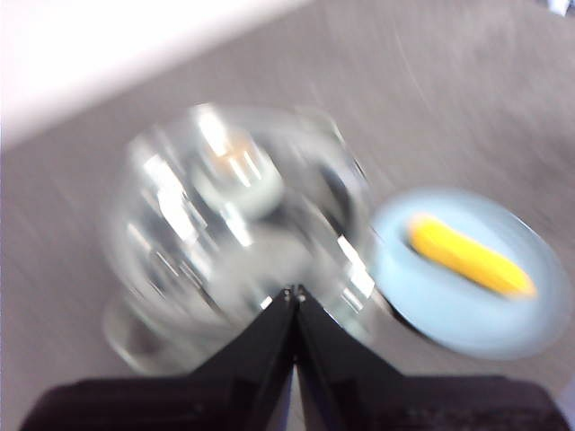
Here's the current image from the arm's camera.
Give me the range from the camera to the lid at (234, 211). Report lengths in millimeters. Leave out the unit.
347
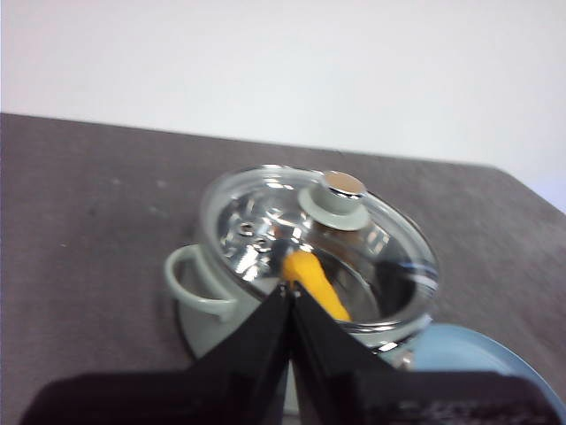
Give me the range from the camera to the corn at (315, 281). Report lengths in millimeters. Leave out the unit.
402
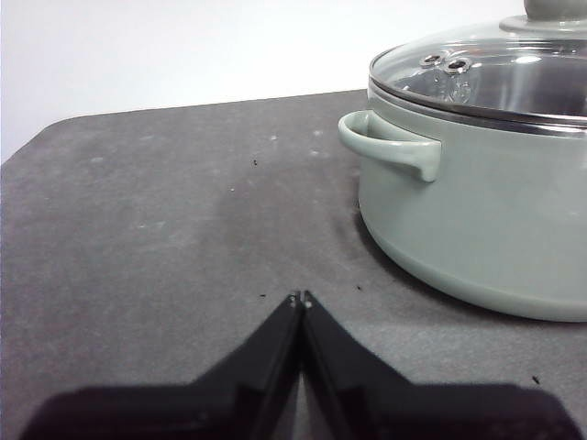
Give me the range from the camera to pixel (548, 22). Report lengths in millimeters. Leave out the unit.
264
